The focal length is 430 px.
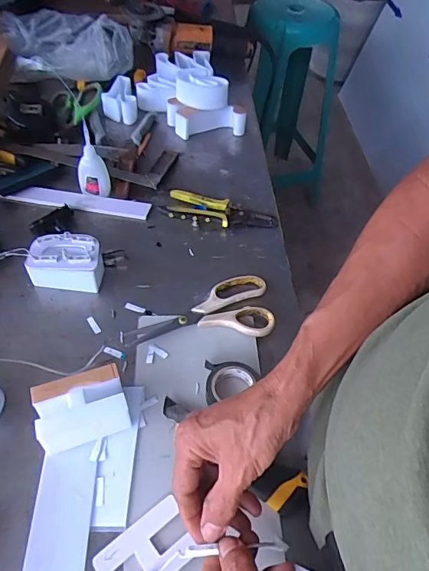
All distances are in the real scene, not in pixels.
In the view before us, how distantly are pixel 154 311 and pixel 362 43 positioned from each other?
246.4cm

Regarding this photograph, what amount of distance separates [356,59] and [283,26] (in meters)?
1.30

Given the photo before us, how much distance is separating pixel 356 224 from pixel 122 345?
1.57m

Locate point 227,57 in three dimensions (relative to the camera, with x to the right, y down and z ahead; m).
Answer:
(0.029, -0.490, 0.924)

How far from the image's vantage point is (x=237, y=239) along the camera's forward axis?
62.0cm

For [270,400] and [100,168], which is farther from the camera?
[100,168]

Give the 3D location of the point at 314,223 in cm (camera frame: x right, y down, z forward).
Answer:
(40.4, -25.2, 174.6)

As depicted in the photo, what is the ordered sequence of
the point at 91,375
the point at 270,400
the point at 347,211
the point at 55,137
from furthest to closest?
1. the point at 347,211
2. the point at 55,137
3. the point at 91,375
4. the point at 270,400

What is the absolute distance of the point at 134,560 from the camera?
0.36 m

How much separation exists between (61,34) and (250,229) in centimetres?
55.8

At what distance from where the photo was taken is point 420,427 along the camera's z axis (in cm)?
22.2

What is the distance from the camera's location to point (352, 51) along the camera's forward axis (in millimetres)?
2365

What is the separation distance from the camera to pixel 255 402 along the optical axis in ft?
1.08

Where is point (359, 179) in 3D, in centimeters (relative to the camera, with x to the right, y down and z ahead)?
(63.3, -46.2, 188.2)

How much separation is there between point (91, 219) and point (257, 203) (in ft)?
0.81

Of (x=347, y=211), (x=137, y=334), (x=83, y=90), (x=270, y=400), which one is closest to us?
(x=270, y=400)

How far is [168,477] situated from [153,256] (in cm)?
29.0

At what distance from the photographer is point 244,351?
0.50m

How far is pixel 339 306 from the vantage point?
348 millimetres

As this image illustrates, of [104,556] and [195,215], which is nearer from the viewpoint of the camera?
[104,556]

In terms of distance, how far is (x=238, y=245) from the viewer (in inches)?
24.26

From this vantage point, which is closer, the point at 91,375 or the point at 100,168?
the point at 91,375

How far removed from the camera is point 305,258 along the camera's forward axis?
1679 millimetres
